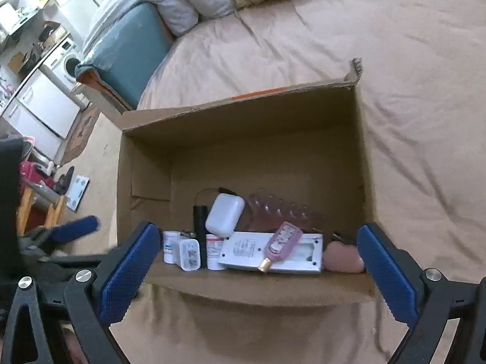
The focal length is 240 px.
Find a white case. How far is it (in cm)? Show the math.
Position in the image: (225, 215)
Opposite edges: (215, 235), (233, 194)
Apparent size = sqrt((233 - 215)**2 + (235 - 194)**2) = 45 px
True size ~ 5.5 cm
Depth = focal length * true size / apparent size = 240 * 5.5 / 45 = 29.3 cm
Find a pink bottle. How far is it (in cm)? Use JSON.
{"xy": [283, 244], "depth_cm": 24.2}
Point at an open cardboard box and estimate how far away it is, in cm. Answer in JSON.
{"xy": [247, 136], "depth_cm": 31.4}
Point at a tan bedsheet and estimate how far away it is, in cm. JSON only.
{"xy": [438, 81], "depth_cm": 31.7}
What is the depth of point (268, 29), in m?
0.647
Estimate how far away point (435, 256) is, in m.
0.201
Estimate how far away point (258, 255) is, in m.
0.257
